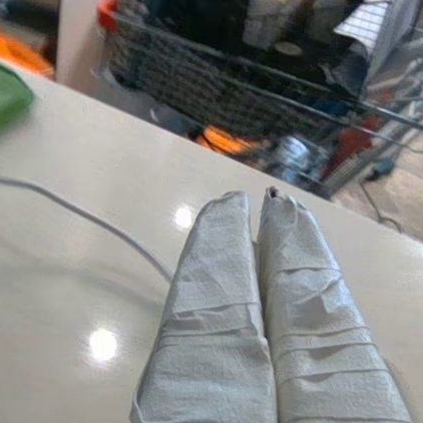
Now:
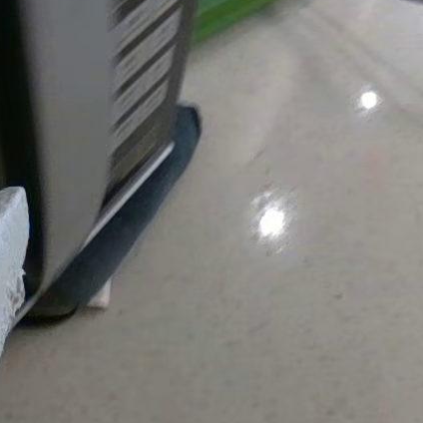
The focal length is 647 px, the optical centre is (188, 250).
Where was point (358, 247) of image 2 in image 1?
out of view
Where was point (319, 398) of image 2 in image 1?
out of view
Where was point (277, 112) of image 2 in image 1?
out of view
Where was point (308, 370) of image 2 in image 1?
out of view
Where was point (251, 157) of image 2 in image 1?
out of view
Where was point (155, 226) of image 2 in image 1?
out of view
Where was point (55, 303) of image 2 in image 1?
out of view
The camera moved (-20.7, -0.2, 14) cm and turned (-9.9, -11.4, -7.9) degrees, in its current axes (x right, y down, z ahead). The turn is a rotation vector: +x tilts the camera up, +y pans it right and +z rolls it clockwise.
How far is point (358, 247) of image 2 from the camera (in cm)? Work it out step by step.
Match in image 1: out of view, so can't triangulate
Estimated depth ~ 39.8 cm
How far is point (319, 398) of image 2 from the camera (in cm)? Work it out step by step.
Match in image 1: out of view, so can't triangulate
Estimated depth ~ 34.1 cm
